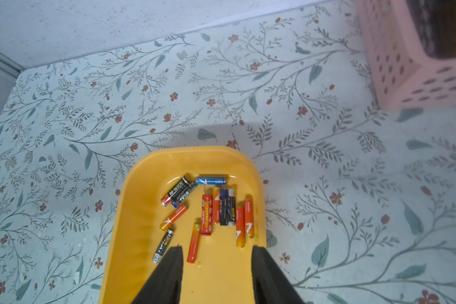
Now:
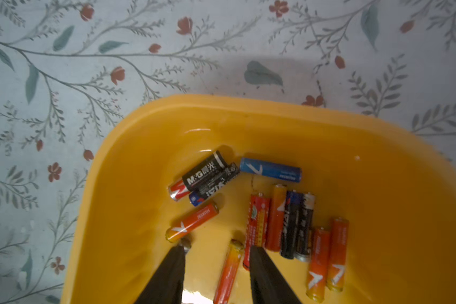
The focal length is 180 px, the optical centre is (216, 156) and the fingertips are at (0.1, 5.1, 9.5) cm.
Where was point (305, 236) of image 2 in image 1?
[230, 211]
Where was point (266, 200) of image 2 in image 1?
[209, 196]
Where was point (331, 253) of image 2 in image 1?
[244, 217]
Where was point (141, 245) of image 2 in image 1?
[146, 234]
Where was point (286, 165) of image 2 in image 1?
[218, 176]
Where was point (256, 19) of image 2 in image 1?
[200, 109]
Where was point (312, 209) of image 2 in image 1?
[232, 196]
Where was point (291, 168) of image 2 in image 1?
[220, 178]
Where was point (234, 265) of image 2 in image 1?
[196, 235]
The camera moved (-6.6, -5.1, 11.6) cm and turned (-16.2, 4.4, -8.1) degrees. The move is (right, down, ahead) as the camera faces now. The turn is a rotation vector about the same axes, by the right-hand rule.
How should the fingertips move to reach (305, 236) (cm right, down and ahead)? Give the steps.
Match in image 1: (230, 211)
Lens distortion: small
Corrected for the turn = (230, 211) rotated by (16.2, -4.4, 8.1) degrees = (212, 159)
Shift in x = 212 − 305 = -93 px
Pixels from centre = 212 − 216 = -4 px
Depth = (focal length × move right − pixels from centre × move ahead) ÷ shift = (180 × (-6.6) − (-4) × 11.6) ÷ (-93) = (-1188 − (-46.4)) ÷ (-93) = -1141.6 ÷ (-93) = 12.3 cm
Right of the camera ≈ 6.1 cm
Down from the camera ≈ 5.1 cm
Offset = (right, down, depth) − fingertips = (6.1, 5.1, 12.3) − (0.1, 5.1, 9.5) = (6.0, 0.0, 2.8) cm
Would closing now pinch that exact spot? no
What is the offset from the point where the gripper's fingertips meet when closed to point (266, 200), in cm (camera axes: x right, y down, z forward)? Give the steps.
Match in image 1: (209, 196)
Lens distortion: small
Corrected for the turn = (209, 196) rotated by (16.2, -4.4, 8.1) degrees = (193, 142)
Shift in x = 193 − 266 = -73 px
Pixels from centre = 193 − 216 = -23 px
Depth = (focal length × move right − pixels from centre × move ahead) ÷ shift = (180 × (-6.6) − (-23) × 11.6) ÷ (-73) = (-1188 − (-266.8)) ÷ (-73) = -921.2 ÷ (-73) = 12.6 cm
Right of the camera ≈ 3.5 cm
Down from the camera ≈ 2.9 cm
Offset = (right, down, depth) − fingertips = (3.5, 2.9, 12.6) − (0.1, 5.1, 9.5) = (3.4, -2.2, 3.1) cm
Would closing now pinch that exact spot? no
